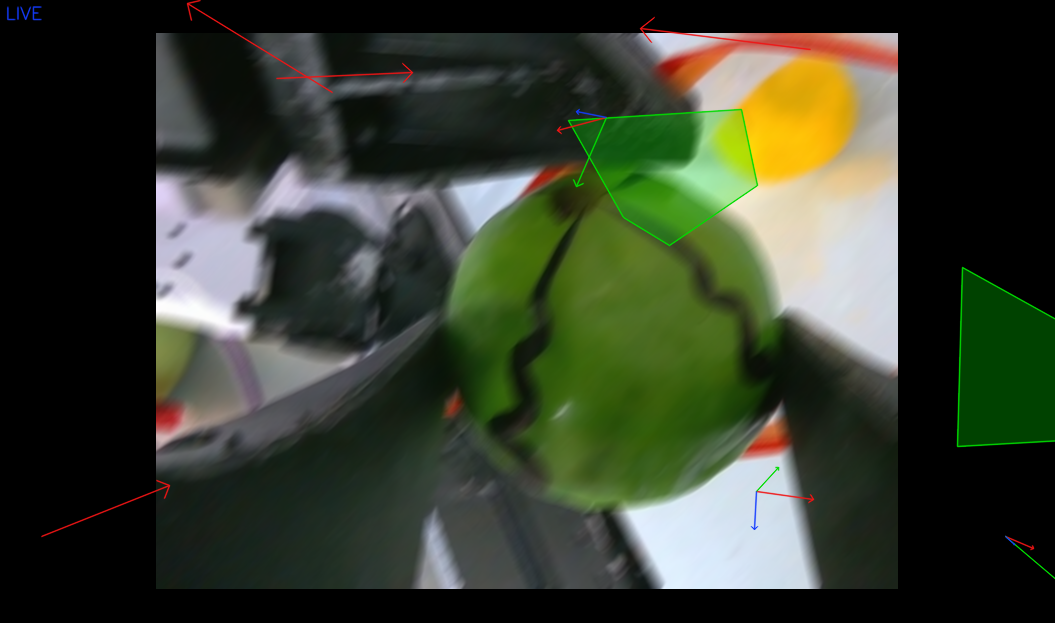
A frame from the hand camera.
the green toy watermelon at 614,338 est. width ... 7.0 cm
